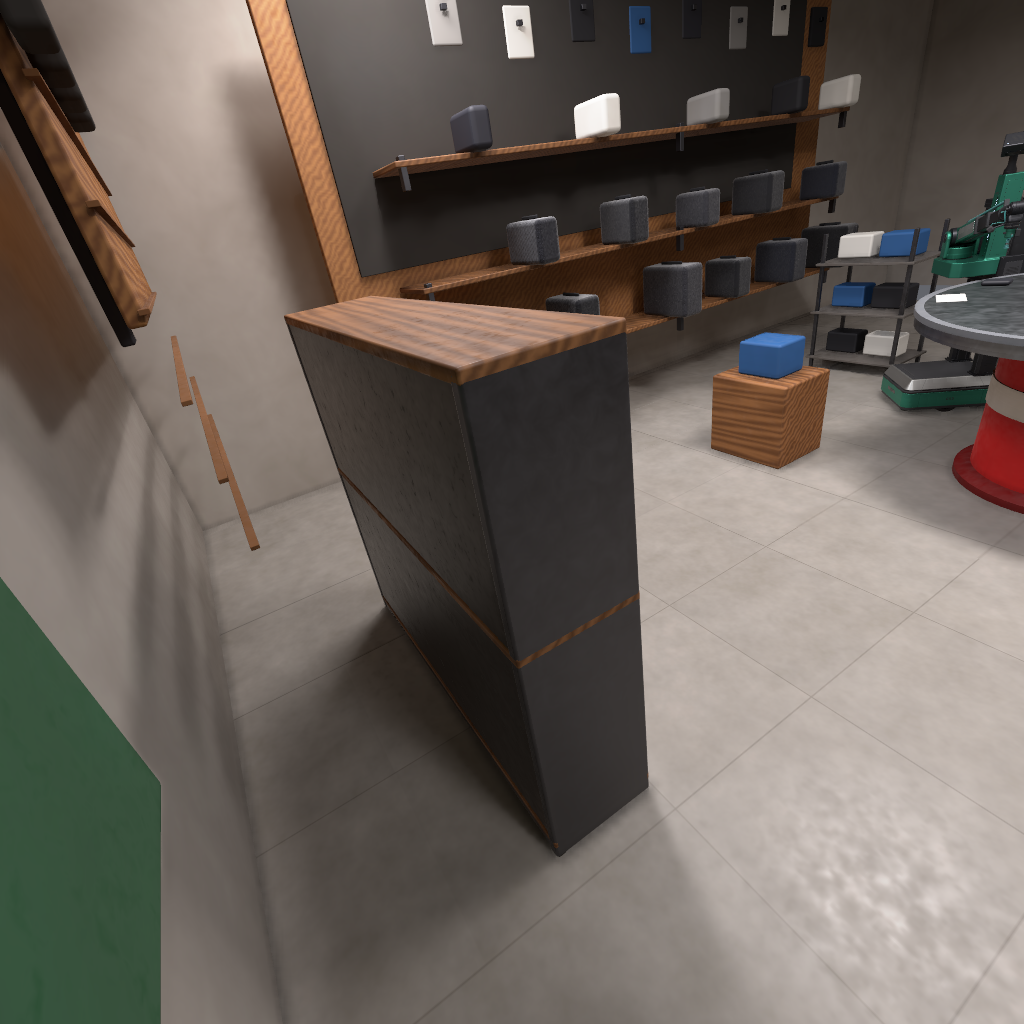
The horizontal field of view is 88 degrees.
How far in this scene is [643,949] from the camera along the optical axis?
54.53 inches

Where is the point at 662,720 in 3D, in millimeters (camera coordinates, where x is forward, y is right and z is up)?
(1971, 561, -777)

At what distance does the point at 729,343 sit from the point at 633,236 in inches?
112.10

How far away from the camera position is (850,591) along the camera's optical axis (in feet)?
7.869

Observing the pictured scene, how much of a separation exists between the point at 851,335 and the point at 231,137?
16.748ft

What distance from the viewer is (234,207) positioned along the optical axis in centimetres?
344.6

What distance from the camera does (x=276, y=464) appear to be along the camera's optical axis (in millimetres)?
4137

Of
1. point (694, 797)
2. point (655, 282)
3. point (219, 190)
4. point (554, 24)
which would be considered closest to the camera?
point (694, 797)

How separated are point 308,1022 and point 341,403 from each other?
5.746 ft

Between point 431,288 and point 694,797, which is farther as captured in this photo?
point 431,288

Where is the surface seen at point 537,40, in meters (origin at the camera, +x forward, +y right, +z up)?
(3.647, 0.176, 3.252)

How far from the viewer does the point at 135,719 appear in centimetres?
129.0

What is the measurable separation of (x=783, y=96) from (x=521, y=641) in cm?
549.1

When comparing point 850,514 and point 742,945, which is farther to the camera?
point 850,514

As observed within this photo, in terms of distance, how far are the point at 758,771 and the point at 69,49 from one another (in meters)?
4.754

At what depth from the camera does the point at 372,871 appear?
1.663 m

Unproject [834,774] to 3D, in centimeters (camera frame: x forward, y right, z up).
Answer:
(170.0, 103.7, -84.4)

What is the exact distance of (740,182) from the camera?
4.651m

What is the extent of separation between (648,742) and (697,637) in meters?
0.584

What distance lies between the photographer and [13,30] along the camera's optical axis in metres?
1.107

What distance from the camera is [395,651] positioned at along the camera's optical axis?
8.289 feet

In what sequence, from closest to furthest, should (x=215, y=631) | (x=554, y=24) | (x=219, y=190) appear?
(x=215, y=631), (x=219, y=190), (x=554, y=24)
